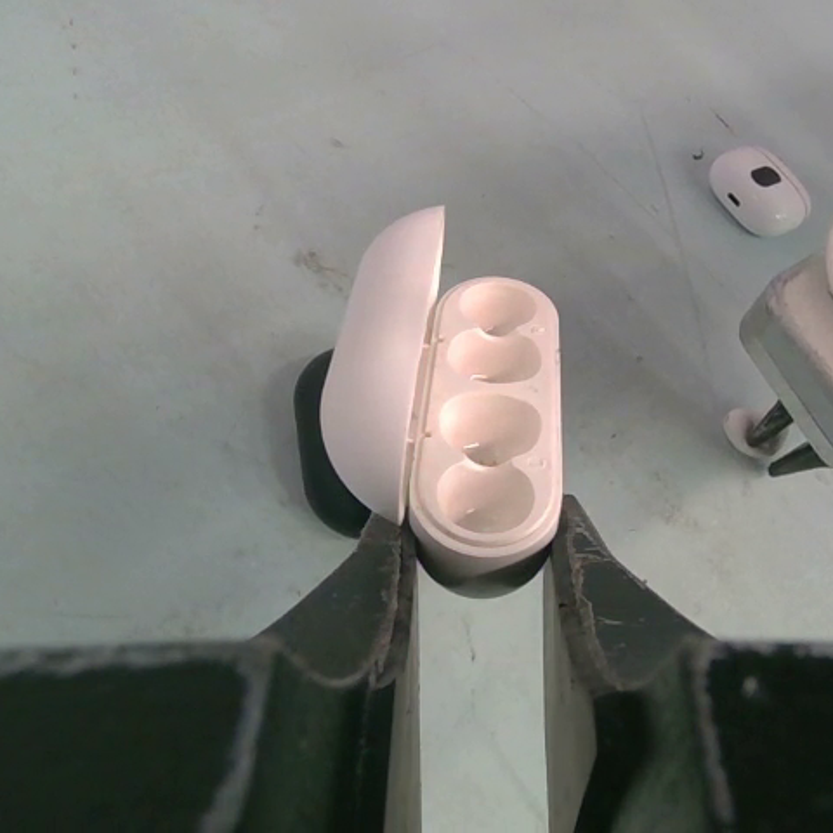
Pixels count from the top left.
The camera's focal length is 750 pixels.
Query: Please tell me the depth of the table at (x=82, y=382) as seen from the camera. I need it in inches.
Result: Somewhere near 9.2 inches.
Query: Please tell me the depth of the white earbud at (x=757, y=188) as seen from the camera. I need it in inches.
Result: Somewhere near 14.9 inches.
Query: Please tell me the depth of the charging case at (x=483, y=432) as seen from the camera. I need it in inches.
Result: Somewhere near 4.9 inches.
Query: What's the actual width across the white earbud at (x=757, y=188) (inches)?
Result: I'd estimate 2.2 inches.
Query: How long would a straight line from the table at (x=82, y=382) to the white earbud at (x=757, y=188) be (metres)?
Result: Looks like 0.317 metres.
